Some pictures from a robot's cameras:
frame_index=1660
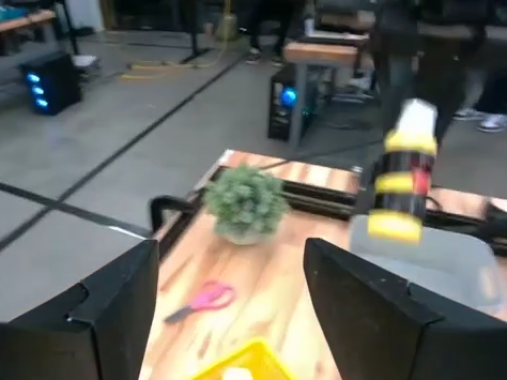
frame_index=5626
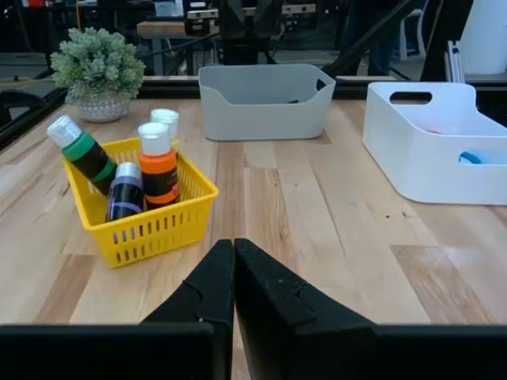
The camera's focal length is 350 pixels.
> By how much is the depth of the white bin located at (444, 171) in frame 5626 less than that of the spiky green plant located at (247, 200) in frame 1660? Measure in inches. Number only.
9.0
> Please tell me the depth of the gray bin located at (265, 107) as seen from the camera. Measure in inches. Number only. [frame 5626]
19.2
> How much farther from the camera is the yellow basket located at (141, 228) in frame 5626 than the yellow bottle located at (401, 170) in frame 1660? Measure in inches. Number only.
1.6
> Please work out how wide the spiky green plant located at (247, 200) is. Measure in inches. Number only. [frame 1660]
5.4
